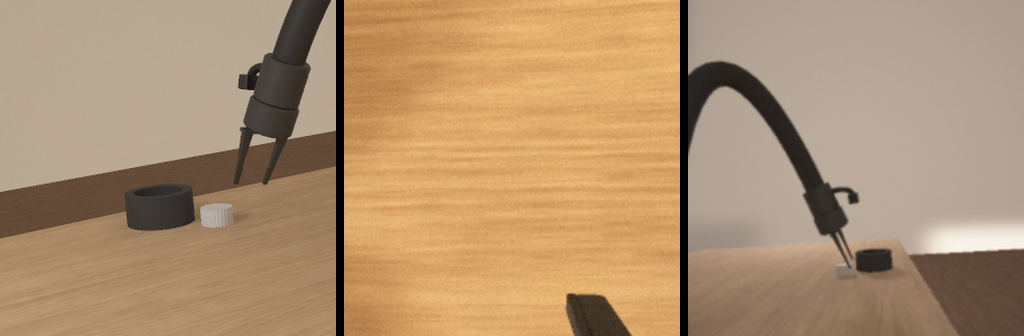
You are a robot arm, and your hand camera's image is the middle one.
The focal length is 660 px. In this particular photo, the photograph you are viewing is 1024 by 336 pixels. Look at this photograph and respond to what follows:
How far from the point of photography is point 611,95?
0.181 meters

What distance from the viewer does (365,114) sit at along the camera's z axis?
0.187m

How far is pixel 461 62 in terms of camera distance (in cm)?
18.5

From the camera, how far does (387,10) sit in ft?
0.618

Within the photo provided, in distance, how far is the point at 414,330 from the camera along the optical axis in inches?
7.16
